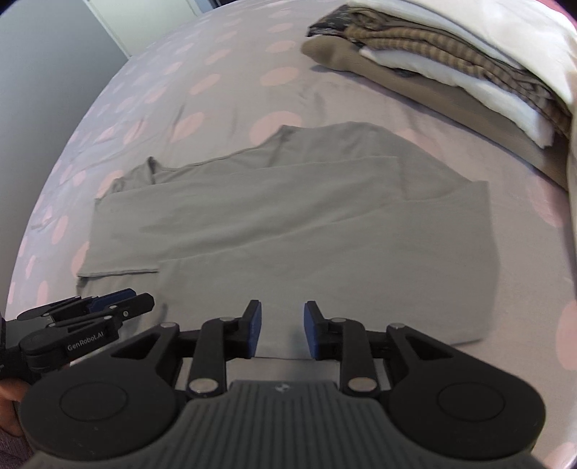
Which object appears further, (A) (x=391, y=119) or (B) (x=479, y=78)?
(A) (x=391, y=119)

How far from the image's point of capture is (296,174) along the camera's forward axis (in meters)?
0.298

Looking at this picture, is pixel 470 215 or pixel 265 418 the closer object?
pixel 265 418

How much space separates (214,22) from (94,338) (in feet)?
3.745

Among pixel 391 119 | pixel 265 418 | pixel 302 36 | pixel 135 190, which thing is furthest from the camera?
pixel 302 36

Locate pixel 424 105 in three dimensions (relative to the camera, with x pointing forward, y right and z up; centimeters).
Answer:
(29.8, 19.0, 18.7)

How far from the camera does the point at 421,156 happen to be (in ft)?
0.858

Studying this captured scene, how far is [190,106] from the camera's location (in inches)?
17.98

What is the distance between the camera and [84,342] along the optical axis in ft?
0.509

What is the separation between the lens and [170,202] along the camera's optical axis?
1.133 feet

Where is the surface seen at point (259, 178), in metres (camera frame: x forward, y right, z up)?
(0.314, -0.030, 0.078)

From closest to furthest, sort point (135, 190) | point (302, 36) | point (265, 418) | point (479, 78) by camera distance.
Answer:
point (265, 418) → point (479, 78) → point (135, 190) → point (302, 36)

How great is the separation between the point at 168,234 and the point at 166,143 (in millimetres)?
202

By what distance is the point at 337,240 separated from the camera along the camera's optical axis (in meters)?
0.255

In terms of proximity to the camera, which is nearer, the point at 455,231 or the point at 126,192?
the point at 455,231

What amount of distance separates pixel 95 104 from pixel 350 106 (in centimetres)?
110.6

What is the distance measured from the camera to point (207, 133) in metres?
0.394

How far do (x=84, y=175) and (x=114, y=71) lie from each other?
2.073m

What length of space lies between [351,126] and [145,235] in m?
0.301

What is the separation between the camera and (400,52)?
0.814ft

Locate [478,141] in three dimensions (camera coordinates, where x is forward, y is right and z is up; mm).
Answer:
(251, 236, 125)

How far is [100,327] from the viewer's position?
172 millimetres

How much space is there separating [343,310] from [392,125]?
233 mm
